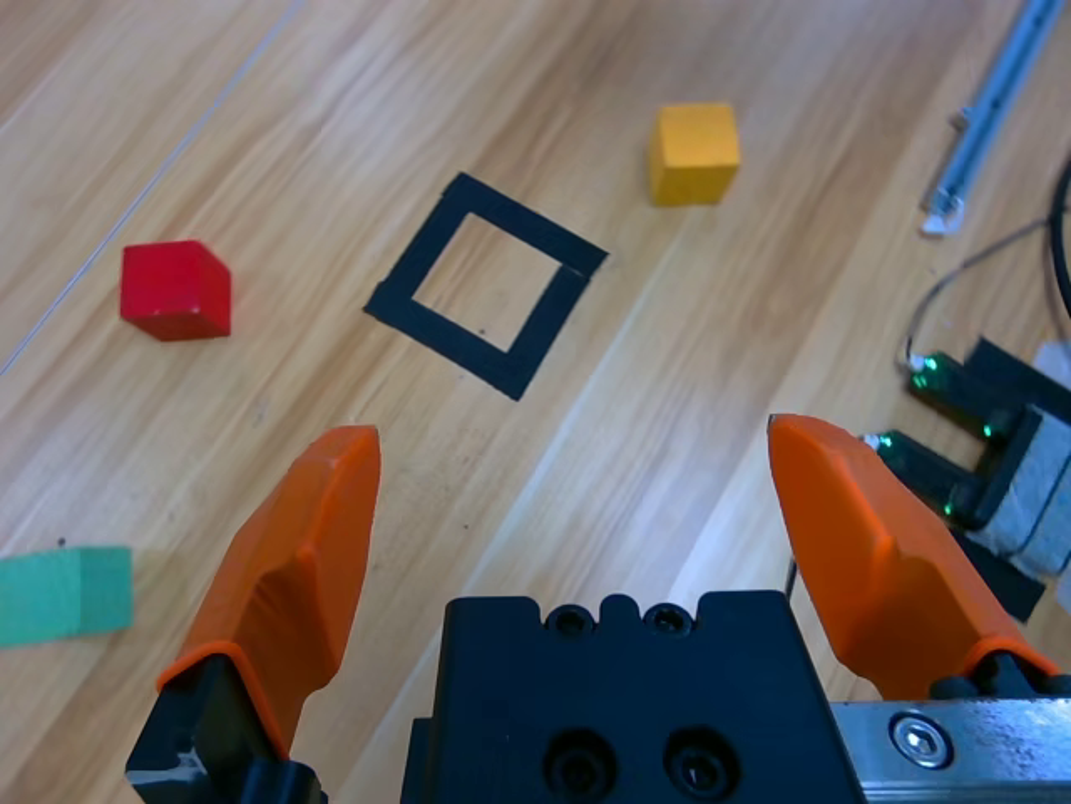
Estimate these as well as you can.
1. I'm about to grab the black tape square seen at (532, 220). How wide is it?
I'd say 10.1 centimeters.
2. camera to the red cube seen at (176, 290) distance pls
Around 33.1 centimeters.
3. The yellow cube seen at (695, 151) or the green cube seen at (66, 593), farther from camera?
The more distant is the yellow cube.
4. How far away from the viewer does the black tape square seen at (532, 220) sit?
38.3 centimeters or so.
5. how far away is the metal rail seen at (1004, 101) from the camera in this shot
38.7 centimeters or so.
